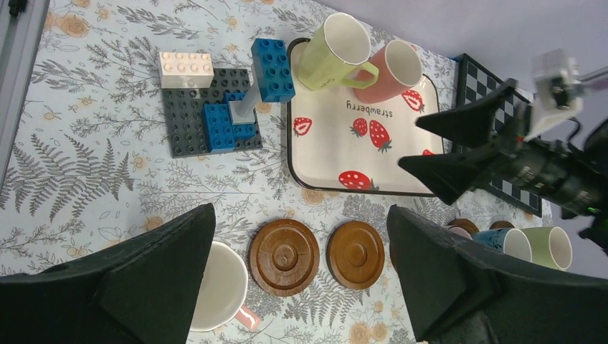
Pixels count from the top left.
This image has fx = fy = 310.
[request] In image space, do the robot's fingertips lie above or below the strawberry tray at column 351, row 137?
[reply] below
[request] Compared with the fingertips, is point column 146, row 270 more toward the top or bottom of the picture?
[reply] bottom
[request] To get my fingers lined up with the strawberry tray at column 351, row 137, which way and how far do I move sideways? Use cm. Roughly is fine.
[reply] right 8
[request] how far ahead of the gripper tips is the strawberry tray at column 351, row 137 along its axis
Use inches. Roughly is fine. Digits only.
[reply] 13
